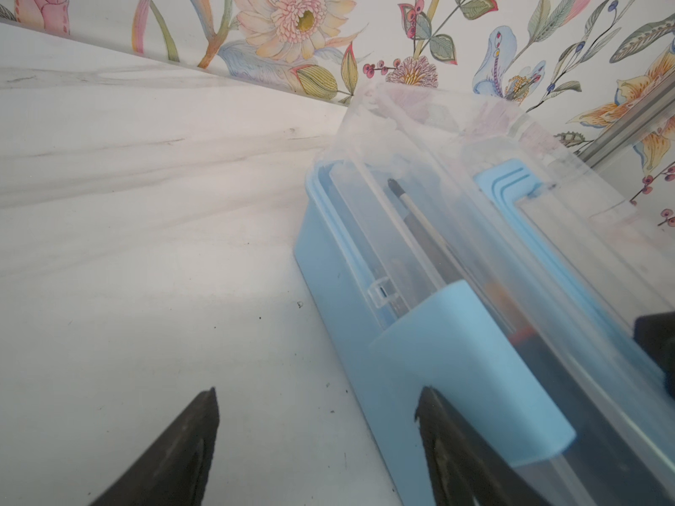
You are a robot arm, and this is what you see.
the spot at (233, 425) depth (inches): 5.9
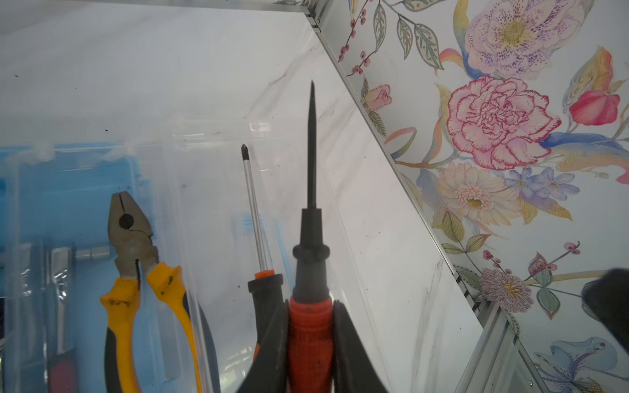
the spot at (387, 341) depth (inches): 12.6
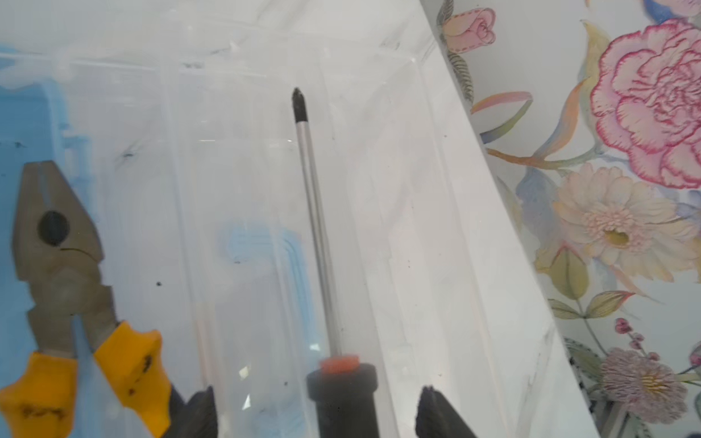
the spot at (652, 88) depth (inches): 15.5
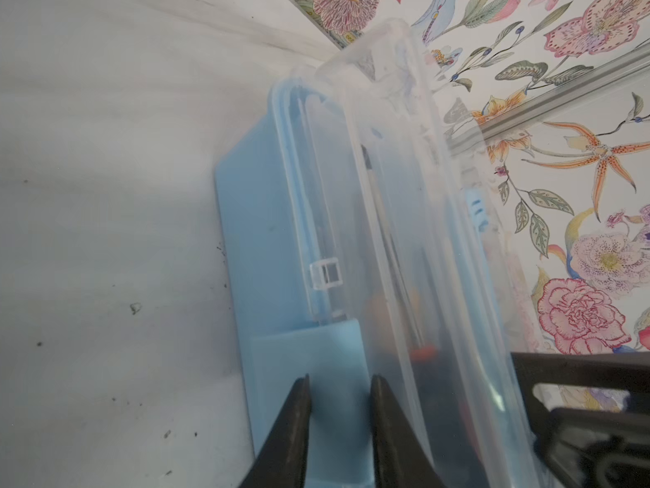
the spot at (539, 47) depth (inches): 17.3
